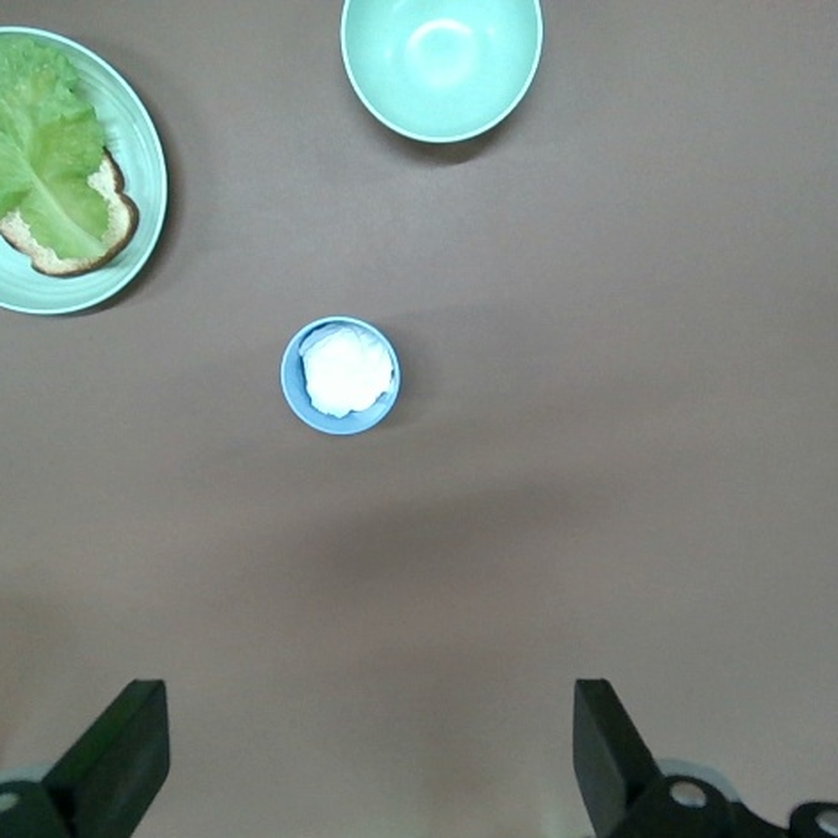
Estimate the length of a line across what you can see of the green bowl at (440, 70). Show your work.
Real size ≈ 12.6 cm
Opposite edges: (347, 71), (534, 71)
Size in pixels = 534 - 347 = 187 px
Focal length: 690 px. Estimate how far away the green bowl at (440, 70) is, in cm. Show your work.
Depth = focal length · real size / size in pixels = 690 · 12.6 / 187 = 46.5 cm
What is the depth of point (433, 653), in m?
0.609
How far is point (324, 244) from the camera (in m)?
0.530
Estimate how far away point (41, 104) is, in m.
0.481
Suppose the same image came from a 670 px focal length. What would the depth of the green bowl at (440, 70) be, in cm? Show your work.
Depth = focal length · real size / size in pixels = 670 · 12.6 / 187 = 45.1 cm
